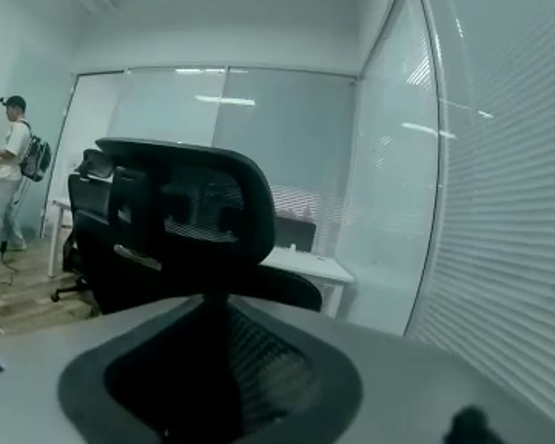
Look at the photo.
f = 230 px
1. Depth of the point at (136, 25) from the viewer (meters)?
1.96 m
2. Can you tell how far the point at (42, 99) is from the camera (meters)?
1.70 m
3. How far do you reckon the point at (372, 137) is from the point at (313, 264) (meters)?
0.96 m
4. Check whether the distance from the camera to the point at (327, 285) is below 1 m. Write 1 for yes and 0 for no.
0
5. From the point at (136, 25), how far is the point at (235, 62) (meters)?
1.63 m
6. Which is closest to the camera between the point at (372, 137) and the point at (235, 62)?
The point at (372, 137)
7. What's the camera depth reading for the point at (23, 261) (meters)?
1.54 m
